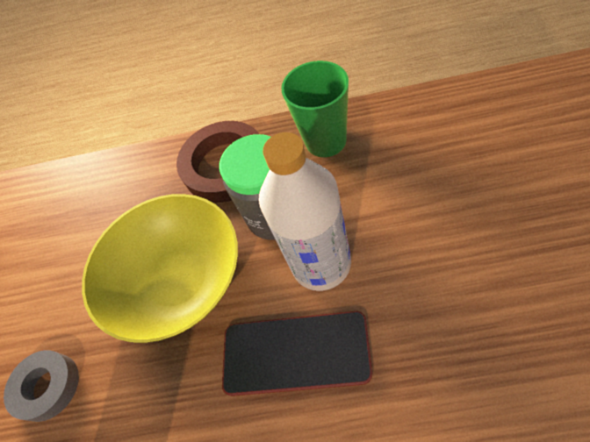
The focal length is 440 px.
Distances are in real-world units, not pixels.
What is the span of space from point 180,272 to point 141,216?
0.269 feet

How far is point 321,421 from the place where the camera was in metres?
0.408

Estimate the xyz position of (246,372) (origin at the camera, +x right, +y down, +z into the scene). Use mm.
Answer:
(-48, 149, 437)

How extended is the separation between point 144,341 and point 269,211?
7.58 inches

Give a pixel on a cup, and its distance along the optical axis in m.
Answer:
(317, 92), 0.542 m

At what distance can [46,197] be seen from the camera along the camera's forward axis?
0.617 meters

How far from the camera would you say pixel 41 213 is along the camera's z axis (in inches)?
23.79

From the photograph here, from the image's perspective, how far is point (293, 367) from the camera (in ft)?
1.411

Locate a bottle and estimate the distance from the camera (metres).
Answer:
(305, 214), 0.348 metres

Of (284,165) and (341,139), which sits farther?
(341,139)

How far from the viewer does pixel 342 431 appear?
1.314ft

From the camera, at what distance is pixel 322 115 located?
483mm

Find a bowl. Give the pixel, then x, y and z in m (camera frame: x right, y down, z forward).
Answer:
(160, 268), at (-0.157, 0.056, 0.521)

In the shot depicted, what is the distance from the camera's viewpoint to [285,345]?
0.442m

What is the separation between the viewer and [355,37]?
5.795ft

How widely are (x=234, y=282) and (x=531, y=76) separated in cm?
46.6

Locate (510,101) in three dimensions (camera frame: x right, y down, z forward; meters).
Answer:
(0.278, -0.155, 0.552)

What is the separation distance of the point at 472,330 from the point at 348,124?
0.303 metres

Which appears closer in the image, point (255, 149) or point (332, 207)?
point (332, 207)
